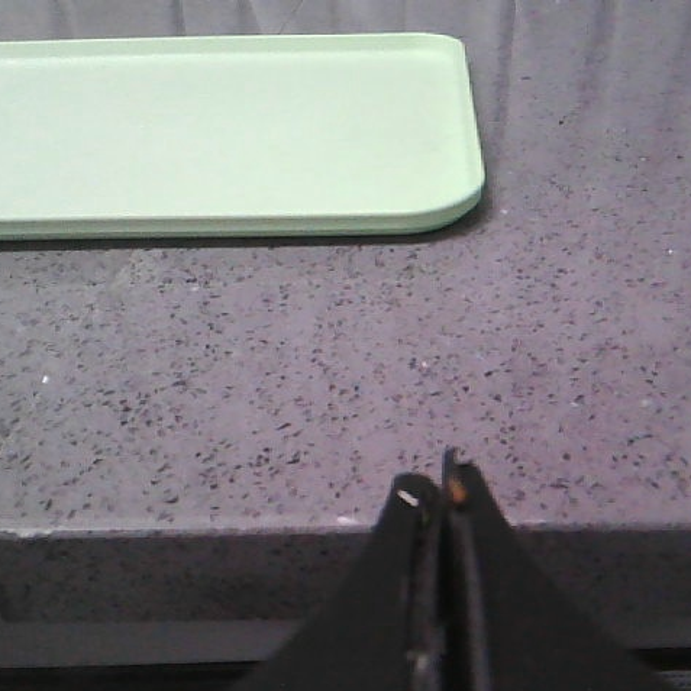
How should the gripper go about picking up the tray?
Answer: Grip it by its raised rim and keep it level while lifting.
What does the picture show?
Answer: The picture shows a speckled pinkish-grey surface with a light green tray at the back left and the dark tips of a gripper at the bottom.
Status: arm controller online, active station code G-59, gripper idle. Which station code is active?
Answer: Station code G-59
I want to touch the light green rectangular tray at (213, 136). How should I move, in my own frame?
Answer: left: 0.112 meters, up: 0.036 meters, forward: 0.274 meters
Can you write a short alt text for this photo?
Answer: An empty pale green tray rests on a speckled countertop, with dark gripper fingers in the foreground.
